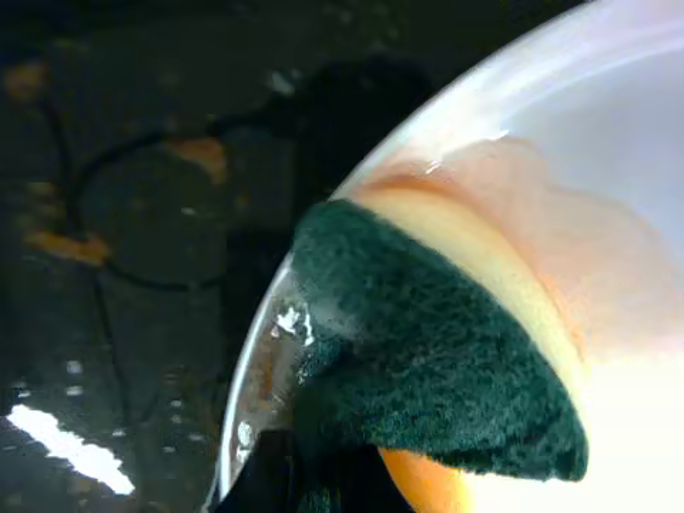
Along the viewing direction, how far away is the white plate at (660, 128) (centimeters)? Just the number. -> 9.4
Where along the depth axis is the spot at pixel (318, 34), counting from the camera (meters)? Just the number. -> 0.088
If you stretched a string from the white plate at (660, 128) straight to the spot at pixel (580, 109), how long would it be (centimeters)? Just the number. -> 1.6
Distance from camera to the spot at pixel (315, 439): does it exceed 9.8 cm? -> No.
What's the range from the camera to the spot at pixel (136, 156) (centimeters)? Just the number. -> 9.5
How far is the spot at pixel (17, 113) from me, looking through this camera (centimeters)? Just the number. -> 9.3
